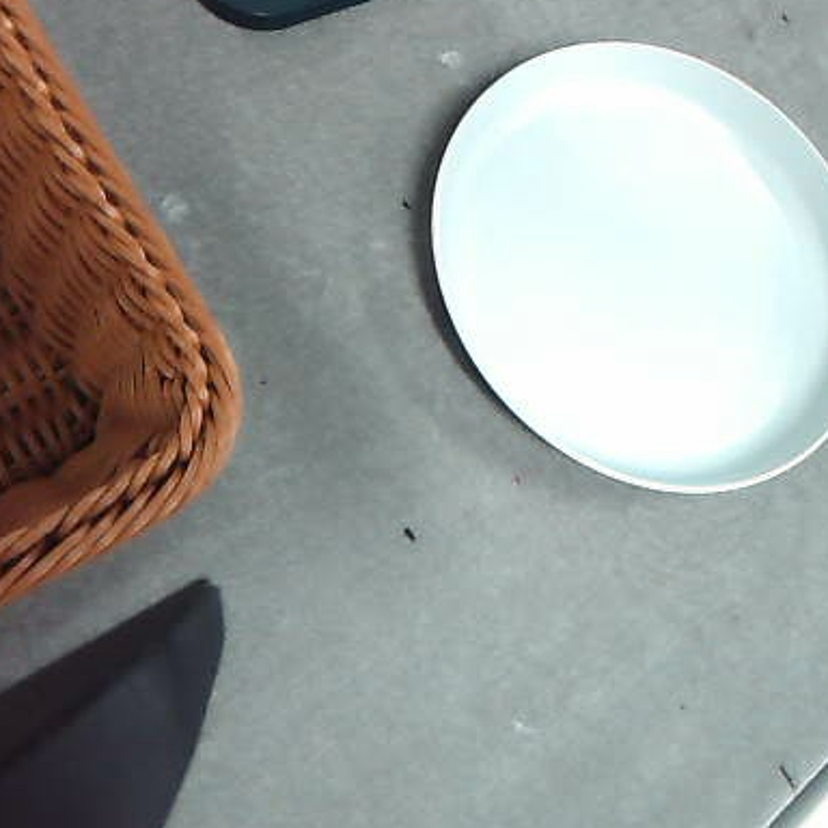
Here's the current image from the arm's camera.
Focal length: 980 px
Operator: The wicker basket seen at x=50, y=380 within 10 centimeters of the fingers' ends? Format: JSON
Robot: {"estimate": false}
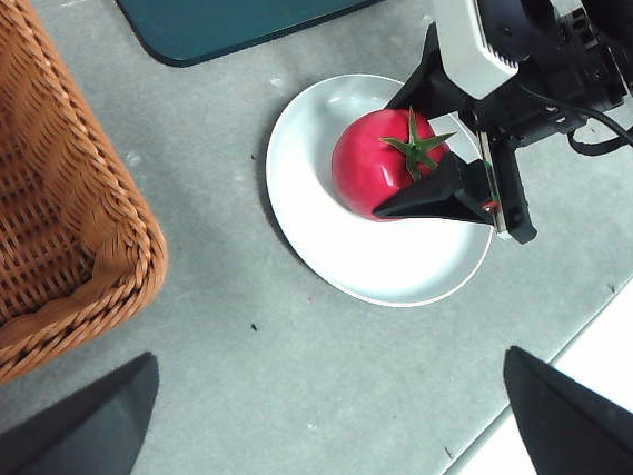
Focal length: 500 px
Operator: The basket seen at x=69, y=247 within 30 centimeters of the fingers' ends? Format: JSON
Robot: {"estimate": true}
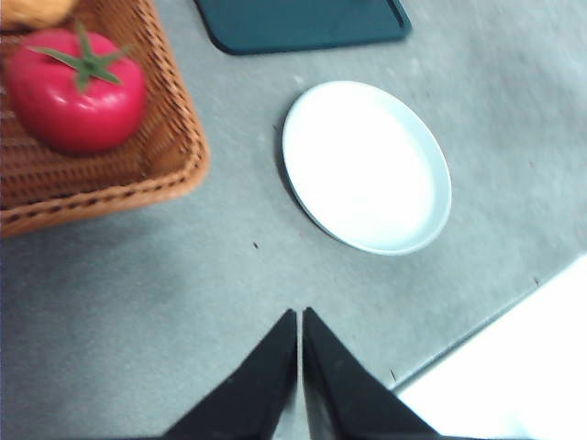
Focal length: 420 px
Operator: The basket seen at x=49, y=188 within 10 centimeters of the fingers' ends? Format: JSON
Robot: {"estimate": false}
